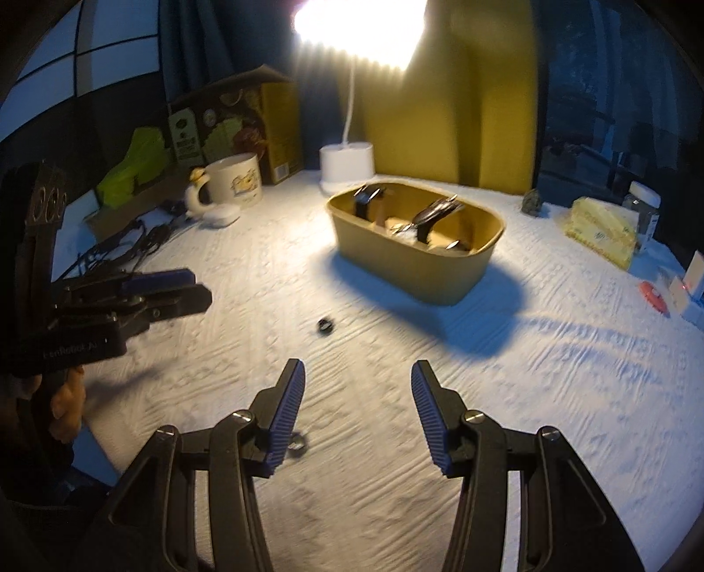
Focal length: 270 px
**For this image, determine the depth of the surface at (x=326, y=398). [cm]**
16.2cm.

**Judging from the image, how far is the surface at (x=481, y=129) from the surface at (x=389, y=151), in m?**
0.182m.

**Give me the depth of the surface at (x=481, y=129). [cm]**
37.6cm.

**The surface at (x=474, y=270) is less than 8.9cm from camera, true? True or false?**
False.

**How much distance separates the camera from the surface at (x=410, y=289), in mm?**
225mm.

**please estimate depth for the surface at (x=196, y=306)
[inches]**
5.7in.

